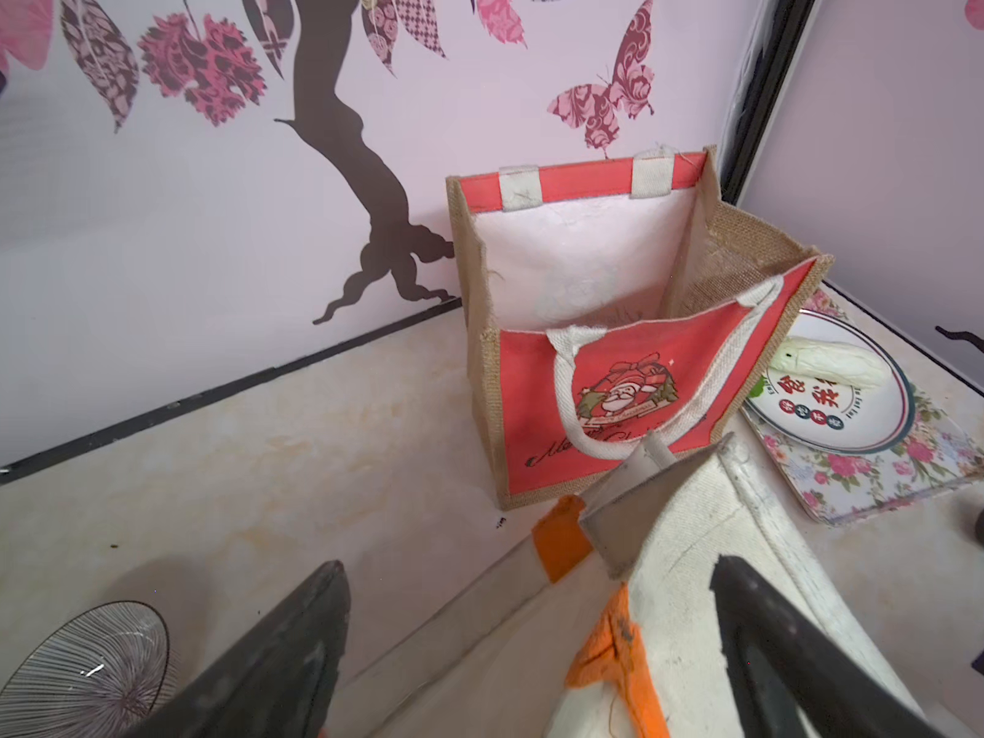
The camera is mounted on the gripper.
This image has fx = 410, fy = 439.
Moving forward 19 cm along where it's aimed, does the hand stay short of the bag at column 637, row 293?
Yes.
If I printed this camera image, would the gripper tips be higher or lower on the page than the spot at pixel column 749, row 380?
The gripper tips are lower in the camera image.
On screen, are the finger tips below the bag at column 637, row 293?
Yes.
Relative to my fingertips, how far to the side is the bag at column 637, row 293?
To line the gripper up with the bag at column 637, row 293, it needs to move 13.2 cm to the right.
